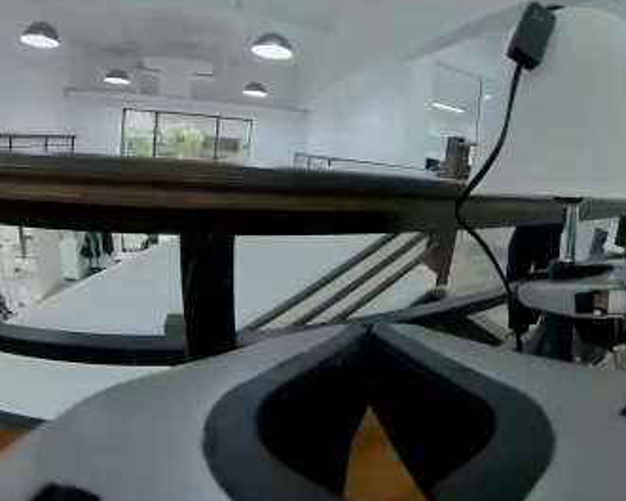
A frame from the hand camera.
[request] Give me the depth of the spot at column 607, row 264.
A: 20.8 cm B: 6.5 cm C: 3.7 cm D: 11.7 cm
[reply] A
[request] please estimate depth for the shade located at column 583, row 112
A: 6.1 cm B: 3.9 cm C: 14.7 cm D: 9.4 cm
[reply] C
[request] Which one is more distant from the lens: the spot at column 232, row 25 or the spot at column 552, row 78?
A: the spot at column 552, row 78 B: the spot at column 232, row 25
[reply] B
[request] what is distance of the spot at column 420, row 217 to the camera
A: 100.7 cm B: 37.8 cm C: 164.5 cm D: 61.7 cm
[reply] B
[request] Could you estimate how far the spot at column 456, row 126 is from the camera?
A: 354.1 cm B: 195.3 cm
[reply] A
